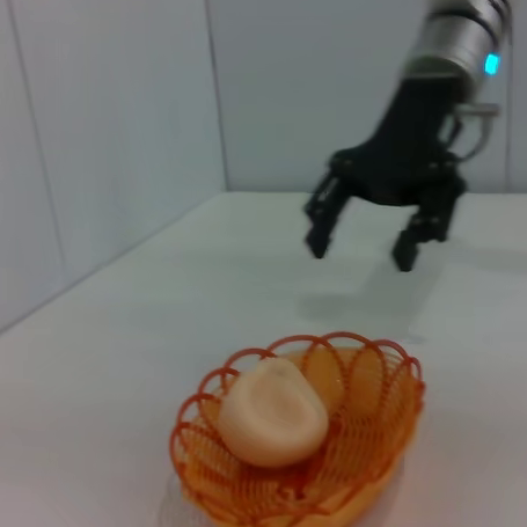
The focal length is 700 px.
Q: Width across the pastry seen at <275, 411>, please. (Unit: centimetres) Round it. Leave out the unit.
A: 6
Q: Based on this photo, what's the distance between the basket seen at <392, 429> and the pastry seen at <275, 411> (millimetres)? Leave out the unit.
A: 69
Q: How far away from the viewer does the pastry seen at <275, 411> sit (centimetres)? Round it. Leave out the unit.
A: 40
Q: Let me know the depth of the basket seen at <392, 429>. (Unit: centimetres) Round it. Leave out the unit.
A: 41
